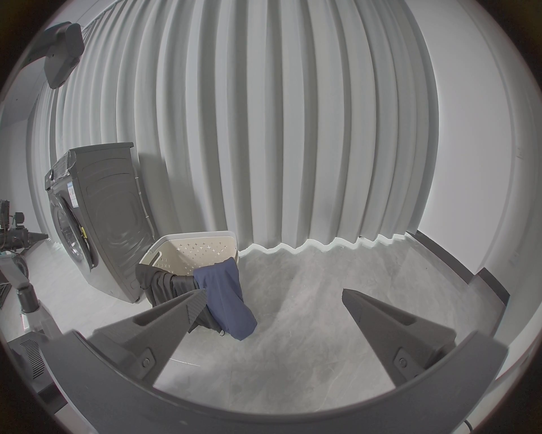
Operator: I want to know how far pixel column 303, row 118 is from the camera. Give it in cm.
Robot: 70.0
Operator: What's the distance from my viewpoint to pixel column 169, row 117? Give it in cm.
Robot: 66.5
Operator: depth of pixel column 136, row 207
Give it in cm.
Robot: 67.2
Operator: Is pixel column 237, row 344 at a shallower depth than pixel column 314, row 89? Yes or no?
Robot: Yes
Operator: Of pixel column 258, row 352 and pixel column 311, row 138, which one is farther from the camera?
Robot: pixel column 311, row 138
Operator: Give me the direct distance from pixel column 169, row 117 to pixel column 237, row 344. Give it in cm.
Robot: 122.7
